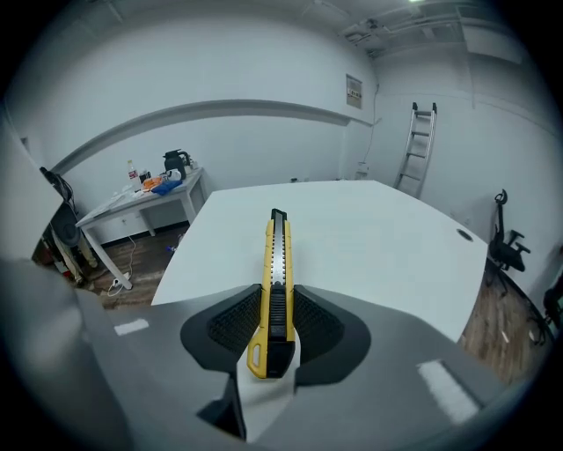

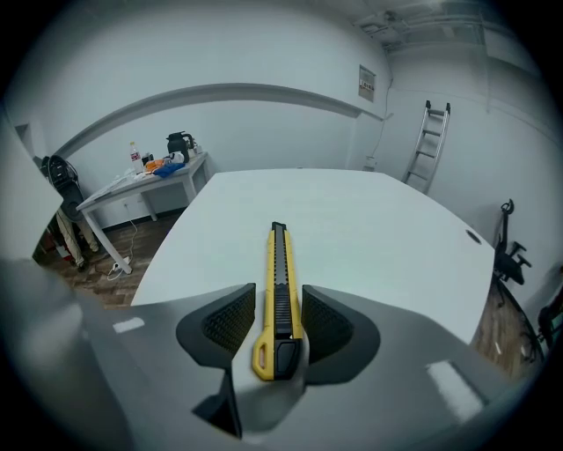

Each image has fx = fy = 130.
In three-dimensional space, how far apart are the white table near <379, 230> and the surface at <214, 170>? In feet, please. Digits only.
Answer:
6.0
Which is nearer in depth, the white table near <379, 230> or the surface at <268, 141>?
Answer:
white table near <379, 230>
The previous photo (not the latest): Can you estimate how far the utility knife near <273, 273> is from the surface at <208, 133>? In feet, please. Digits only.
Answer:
6.0
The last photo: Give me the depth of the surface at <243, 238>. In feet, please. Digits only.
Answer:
0.6
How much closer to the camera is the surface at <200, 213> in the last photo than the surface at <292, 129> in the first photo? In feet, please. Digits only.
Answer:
4.5
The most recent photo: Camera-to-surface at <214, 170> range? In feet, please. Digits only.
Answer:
5.0
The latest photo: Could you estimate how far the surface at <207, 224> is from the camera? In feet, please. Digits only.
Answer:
0.7
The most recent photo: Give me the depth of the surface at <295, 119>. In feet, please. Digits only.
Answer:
4.8
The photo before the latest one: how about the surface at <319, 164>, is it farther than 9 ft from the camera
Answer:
Nope.
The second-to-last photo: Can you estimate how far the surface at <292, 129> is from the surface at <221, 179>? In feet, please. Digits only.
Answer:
3.8
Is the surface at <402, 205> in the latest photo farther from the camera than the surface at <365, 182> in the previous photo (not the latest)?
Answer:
Nope.
